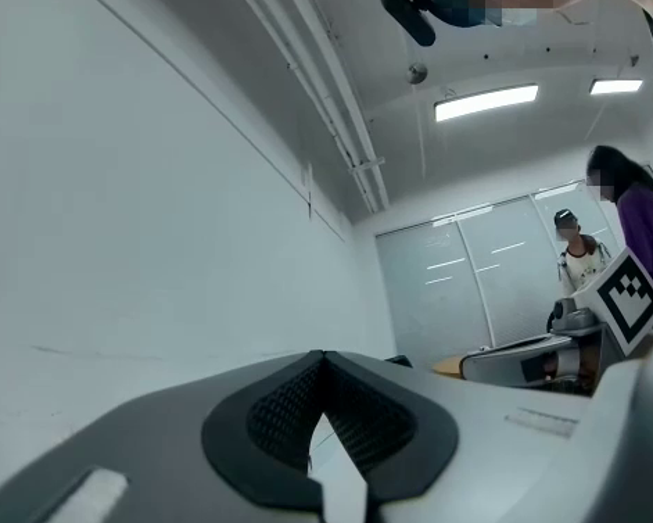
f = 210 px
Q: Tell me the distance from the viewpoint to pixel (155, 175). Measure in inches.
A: About 20.0 inches.
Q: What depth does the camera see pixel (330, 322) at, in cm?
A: About 146.6 centimeters.
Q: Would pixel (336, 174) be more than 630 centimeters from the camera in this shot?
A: No.
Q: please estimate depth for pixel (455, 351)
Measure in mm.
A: About 1981 millimeters.
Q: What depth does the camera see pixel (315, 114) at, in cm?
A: About 230.6 centimeters.
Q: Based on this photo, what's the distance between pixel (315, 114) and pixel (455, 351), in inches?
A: About 127.3 inches.
